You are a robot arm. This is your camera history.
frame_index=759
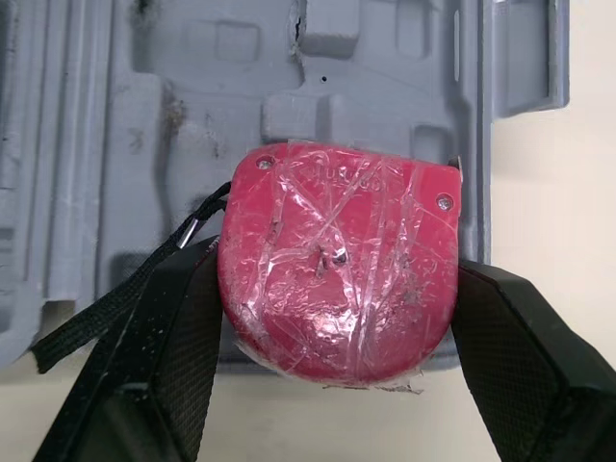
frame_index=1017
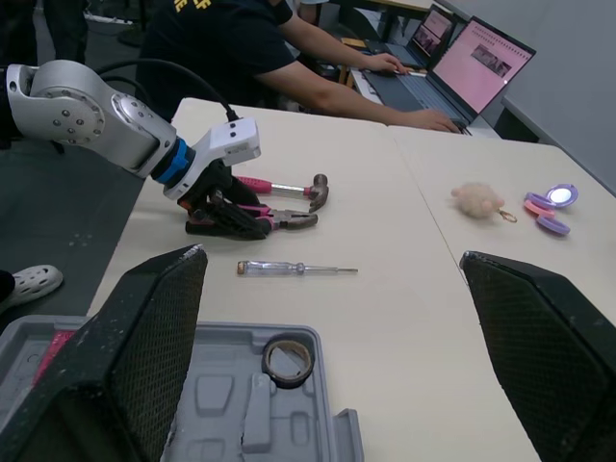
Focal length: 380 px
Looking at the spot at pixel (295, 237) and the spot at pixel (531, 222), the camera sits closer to the spot at pixel (295, 237).
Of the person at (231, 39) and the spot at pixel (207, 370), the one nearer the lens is the spot at pixel (207, 370).
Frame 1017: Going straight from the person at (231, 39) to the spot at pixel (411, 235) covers 60.6 centimetres.
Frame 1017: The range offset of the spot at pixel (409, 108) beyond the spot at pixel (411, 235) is 52.5 centimetres.
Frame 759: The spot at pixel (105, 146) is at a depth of 10.4 centimetres.
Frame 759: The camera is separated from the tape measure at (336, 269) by 8.4 centimetres.
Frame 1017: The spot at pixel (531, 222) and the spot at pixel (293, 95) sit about 56.0 centimetres from each other.
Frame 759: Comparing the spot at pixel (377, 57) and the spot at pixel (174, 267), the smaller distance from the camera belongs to the spot at pixel (174, 267).
